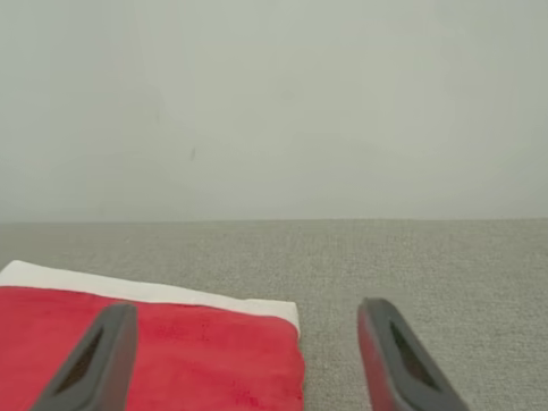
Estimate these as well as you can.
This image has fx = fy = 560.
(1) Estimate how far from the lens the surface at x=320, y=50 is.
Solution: About 22.6 inches from the camera.
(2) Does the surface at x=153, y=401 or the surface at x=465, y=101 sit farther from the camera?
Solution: The farther one is the surface at x=465, y=101.
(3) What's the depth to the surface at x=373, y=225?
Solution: Estimated at 16.8 inches.
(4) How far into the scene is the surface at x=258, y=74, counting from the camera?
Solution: Roughly 23.2 inches.
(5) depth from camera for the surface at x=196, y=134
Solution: 24.4 inches.
